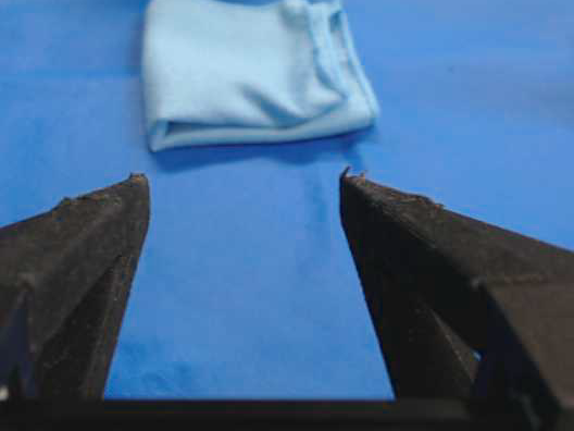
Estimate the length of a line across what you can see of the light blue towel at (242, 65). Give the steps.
Real size ≈ 15.2 cm
Opposite edges: (141, 73), (358, 57)
Apparent size = √((358 − 141)² + (73 − 57)²) = 218 px
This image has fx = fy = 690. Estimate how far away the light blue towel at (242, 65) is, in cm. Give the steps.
Depth = focal length × real size ÷ apparent size = 690 × 15.2 ÷ 218 = 48.1 cm
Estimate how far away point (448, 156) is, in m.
0.431
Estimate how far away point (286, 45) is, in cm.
49.9
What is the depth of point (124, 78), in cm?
48.6
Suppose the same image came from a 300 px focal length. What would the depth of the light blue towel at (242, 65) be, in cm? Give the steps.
Depth = focal length × real size ÷ apparent size = 300 × 15.2 ÷ 218 = 20.9 cm
